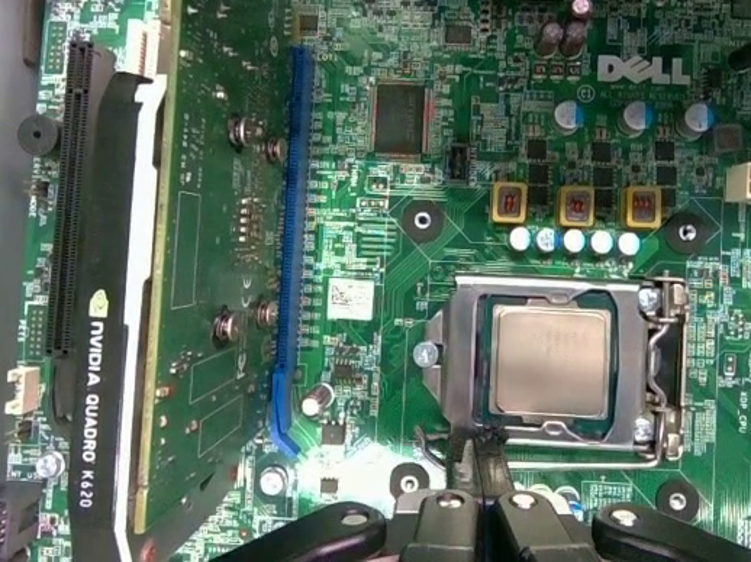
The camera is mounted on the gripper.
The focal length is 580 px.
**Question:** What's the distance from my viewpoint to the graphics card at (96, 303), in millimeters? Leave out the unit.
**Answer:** 97

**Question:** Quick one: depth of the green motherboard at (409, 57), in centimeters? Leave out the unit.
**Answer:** 16.8

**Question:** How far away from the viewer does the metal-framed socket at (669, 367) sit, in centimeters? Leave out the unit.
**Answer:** 15.9

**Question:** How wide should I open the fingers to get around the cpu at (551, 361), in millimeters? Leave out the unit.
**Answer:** 32

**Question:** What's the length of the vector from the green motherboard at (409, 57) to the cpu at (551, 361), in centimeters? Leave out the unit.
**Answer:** 9.6

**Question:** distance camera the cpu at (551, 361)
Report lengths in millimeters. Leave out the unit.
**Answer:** 157

